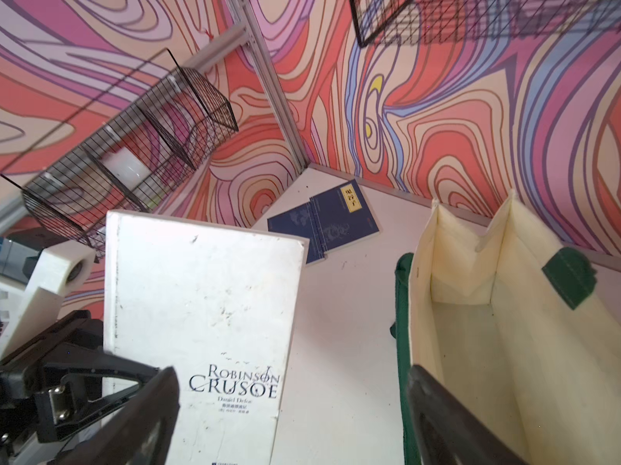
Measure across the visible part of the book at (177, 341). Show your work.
Physical size ≈ 15.5 cm
Endpoints: (104, 330), (288, 359)
Size in the image = √((288 - 104)² + (359 - 330)²) = 186 px
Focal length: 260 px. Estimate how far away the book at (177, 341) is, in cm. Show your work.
Distance from the camera = focal length · physical size / size in the image = 260 · 15.5 / 186 = 21.7 cm
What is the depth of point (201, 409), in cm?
23.7
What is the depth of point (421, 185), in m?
0.594
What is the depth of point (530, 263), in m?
0.285
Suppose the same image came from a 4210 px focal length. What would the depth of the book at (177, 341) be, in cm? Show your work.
Distance from the camera = focal length · physical size / size in the image = 4210 · 15.5 / 186 = 350.8 cm
